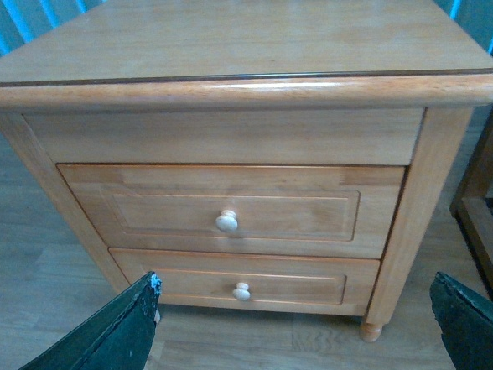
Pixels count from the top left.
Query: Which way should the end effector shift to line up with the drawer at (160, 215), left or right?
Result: left
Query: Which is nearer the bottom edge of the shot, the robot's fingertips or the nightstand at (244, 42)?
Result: the robot's fingertips
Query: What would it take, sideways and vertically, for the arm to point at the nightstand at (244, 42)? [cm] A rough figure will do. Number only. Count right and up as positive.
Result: [-3, 4]
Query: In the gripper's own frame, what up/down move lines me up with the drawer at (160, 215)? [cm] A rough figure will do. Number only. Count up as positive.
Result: -14
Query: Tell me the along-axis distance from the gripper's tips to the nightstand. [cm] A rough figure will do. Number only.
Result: 29
